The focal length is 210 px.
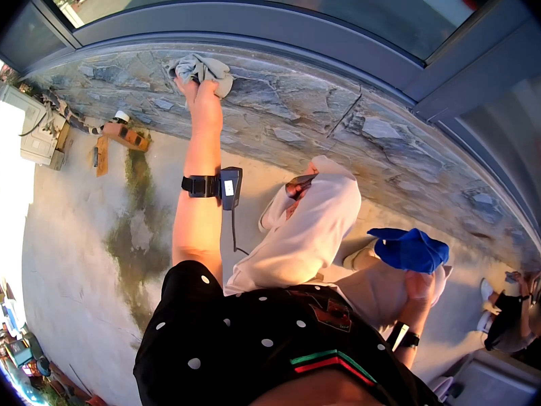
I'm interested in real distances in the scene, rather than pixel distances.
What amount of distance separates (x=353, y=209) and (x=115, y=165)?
3.516 feet

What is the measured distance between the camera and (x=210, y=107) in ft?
0.945

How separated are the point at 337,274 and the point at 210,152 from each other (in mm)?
751

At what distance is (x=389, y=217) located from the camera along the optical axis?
2.854 ft

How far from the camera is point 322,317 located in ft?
0.845

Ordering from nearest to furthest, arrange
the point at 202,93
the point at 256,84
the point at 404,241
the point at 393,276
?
the point at 202,93 → the point at 256,84 → the point at 404,241 → the point at 393,276

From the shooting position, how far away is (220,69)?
0.942 ft

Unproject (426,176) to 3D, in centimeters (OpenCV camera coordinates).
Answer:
(39.7, -7.0, 41.9)

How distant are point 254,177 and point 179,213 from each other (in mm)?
560

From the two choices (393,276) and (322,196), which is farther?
(393,276)

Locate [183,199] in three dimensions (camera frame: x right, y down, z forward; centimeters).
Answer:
(-14.3, -0.6, 32.4)

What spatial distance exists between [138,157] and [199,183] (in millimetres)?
775

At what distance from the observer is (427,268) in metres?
0.324

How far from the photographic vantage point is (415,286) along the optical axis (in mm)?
387

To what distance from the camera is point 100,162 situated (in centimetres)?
83.3

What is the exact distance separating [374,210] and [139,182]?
1105mm

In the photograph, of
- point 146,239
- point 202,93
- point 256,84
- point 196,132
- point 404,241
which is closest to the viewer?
point 202,93

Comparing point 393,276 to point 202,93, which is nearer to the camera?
point 202,93

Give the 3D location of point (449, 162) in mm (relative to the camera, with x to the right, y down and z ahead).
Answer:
(378, -87, 314)

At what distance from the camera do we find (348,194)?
1.361ft

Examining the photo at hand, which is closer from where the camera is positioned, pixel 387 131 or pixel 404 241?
pixel 387 131

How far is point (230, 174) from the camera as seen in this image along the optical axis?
0.331 m

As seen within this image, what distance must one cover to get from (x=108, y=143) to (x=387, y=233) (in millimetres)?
1281
